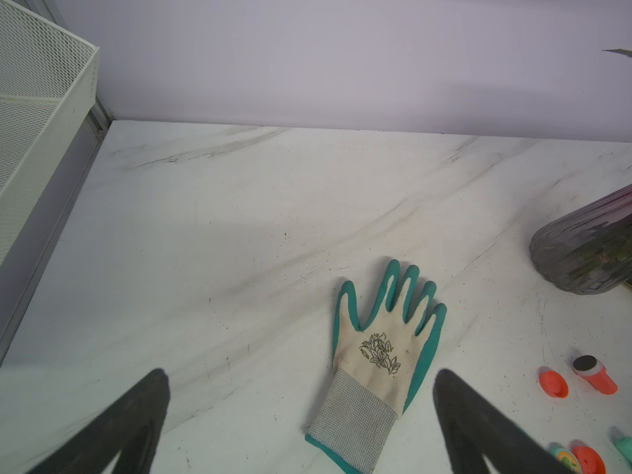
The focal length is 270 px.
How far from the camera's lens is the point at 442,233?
41.6cm

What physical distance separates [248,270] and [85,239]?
0.22 meters

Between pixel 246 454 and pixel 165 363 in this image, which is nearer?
pixel 246 454

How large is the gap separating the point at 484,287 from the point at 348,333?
0.693ft

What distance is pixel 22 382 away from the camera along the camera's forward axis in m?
0.26

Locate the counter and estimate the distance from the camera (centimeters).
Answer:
[259,205], 39.8 centimeters

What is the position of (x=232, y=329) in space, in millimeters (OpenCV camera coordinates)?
(-99, 101, 307)

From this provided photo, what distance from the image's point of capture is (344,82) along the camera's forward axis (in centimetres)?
45.9

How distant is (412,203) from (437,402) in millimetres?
373

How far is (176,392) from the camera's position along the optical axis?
27.1 centimetres

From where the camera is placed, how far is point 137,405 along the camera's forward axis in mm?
73

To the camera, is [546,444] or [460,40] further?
[460,40]

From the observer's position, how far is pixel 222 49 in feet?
1.32

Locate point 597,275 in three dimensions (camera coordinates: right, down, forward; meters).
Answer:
(0.354, 0.045, 0.353)

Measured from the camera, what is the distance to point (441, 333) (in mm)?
338

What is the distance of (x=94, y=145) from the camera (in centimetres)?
42.5

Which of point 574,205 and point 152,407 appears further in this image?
point 574,205
